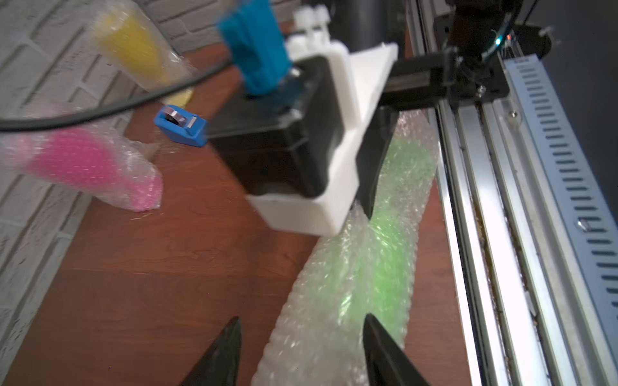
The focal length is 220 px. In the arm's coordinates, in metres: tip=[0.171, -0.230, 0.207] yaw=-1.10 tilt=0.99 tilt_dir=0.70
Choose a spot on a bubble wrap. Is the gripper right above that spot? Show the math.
Bubble wrap: pixel (84, 157)
Spot straight below the gripper: (358, 319)
Gap right in the picture ~ -0.365 m
Gap up in the picture ~ 0.207 m
Picture right, in the arm's axes = (cos(yaw), sin(yaw)) = (cos(-1.10), sin(-1.10)) = (0.454, -0.891)
Picture up, in the arm's axes = (-sin(yaw), cos(yaw)) = (0.891, 0.454)
Move = gap right * picture right + gap up * picture up = -0.365 * (0.454, -0.891) + 0.207 * (0.891, 0.454) = (0.019, 0.419) m
Goal = tip + move = (0.171, -0.230) + (0.019, 0.419) = (0.190, 0.189) m
Length of the move = sqrt(0.019**2 + 0.419**2) = 0.419 m
Lined up (within 0.02 m)? 0.419 >= 0.02, so no
